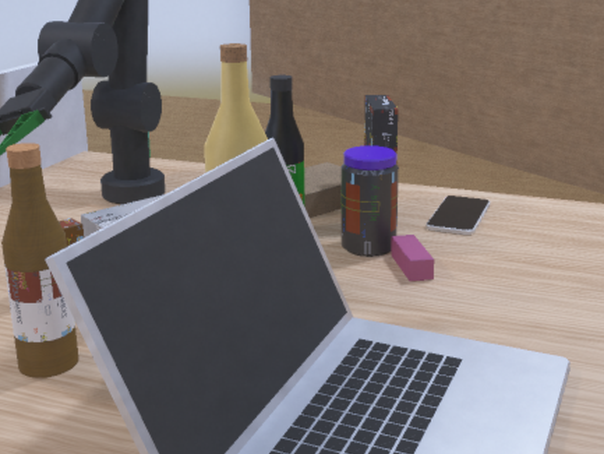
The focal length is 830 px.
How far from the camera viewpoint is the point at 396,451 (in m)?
0.702

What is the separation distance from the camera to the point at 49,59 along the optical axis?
1.126 m

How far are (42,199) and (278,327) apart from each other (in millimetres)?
258

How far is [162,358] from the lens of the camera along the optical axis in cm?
66.0

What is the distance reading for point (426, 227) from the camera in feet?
3.975

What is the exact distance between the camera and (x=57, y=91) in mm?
1102

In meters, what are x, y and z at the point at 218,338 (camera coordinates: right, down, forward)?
(-0.072, 0.096, 0.724)

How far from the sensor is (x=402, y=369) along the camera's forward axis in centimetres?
82.3

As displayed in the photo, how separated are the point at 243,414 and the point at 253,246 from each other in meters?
0.164

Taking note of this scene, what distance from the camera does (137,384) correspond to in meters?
0.630

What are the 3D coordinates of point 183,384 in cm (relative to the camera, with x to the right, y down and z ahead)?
(-9.5, 12.6, 67.1)

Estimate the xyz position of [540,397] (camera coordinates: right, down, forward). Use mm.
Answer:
(222, 158, 774)

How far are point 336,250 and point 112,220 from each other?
30.3cm

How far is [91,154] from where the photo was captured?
5.295 ft

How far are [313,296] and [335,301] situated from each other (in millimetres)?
44

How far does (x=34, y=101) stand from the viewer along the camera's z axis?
1.047m

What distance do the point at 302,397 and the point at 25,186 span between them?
327mm
